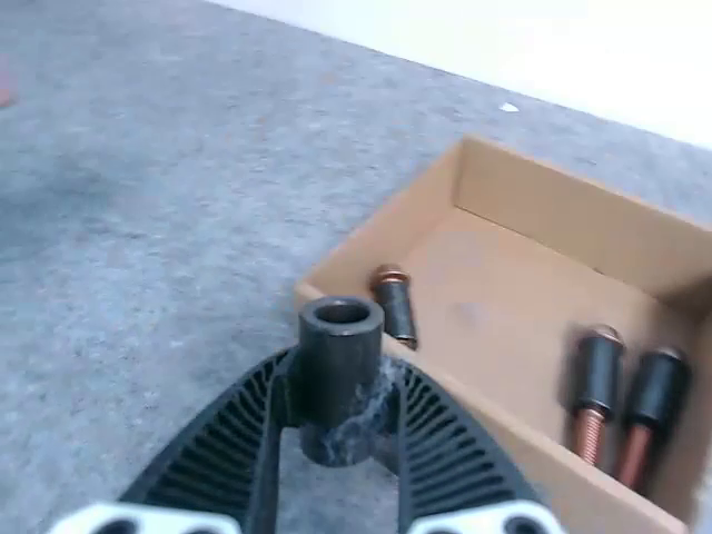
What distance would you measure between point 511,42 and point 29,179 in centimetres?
37.4

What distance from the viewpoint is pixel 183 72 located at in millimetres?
446

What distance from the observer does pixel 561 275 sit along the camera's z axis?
0.929 feet

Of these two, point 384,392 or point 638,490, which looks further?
point 638,490

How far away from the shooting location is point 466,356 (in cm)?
24.5

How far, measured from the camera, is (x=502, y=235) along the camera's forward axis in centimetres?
30.5

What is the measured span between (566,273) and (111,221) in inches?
10.71

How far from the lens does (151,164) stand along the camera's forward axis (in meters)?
0.351

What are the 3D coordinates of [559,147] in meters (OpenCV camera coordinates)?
(0.143, -0.090, 0.376)

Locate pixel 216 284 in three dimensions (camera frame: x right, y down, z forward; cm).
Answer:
(-8.3, 0.9, 27.5)

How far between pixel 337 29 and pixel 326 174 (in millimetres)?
225

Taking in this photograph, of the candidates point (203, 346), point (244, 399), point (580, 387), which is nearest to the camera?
point (244, 399)

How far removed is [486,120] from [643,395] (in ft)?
0.827

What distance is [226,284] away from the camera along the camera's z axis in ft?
0.904

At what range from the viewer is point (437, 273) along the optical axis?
28.2cm

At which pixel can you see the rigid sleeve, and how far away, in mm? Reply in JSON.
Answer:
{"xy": [339, 335], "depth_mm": 99}

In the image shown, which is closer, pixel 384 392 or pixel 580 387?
pixel 384 392

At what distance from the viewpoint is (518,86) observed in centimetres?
43.2
